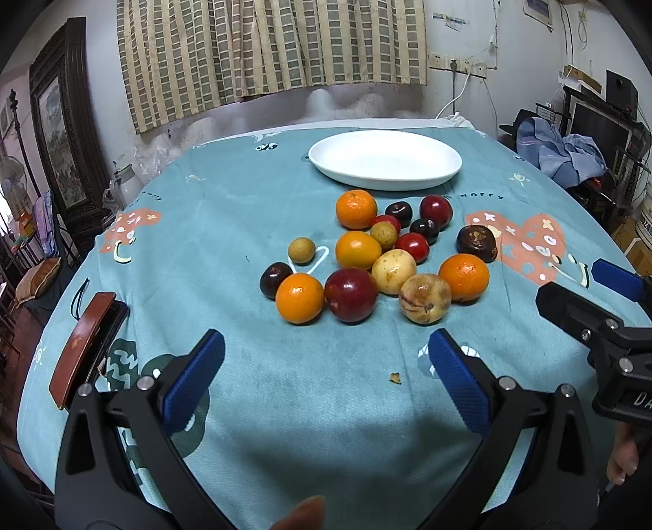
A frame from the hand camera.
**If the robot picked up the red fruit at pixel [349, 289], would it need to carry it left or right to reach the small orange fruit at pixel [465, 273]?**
right

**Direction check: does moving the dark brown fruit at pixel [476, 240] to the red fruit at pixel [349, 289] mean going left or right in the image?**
left

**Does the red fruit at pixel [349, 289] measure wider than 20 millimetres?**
yes

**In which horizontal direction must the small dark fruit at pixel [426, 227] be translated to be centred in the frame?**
left

